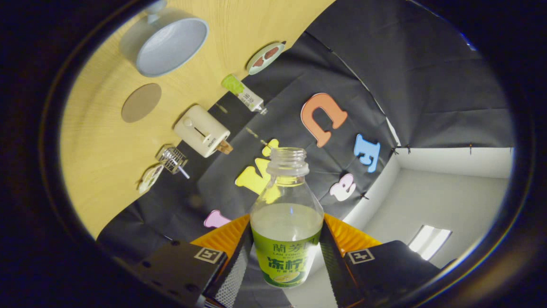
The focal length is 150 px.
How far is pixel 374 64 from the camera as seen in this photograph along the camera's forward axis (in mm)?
621

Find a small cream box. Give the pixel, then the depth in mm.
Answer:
[202,131], 454 mm

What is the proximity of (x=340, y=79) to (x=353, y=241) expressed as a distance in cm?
104.6

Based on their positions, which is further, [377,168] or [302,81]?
[377,168]

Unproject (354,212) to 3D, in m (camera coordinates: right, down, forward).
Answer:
(0.745, 0.639, 1.195)

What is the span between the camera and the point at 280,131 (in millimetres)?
827

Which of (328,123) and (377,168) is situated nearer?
(328,123)

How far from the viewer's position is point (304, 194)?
113mm

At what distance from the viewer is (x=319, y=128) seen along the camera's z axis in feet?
2.908

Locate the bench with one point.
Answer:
(108,134)

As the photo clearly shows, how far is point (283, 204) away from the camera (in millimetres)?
106

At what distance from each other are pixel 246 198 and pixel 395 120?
129.0 centimetres

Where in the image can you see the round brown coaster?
[141, 102]

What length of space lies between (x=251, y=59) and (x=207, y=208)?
91.5cm

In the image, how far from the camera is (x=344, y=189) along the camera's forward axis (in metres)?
1.076

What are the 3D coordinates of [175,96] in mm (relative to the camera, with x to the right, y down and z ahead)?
(-292, -189, 350)

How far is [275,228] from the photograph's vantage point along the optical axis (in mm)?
98

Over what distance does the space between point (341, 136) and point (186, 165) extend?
97.6cm

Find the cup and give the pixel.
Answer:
[168,41]

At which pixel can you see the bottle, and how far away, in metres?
(287,224), 0.098 metres

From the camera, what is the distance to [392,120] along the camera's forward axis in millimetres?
929

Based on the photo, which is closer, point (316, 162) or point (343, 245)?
point (343, 245)
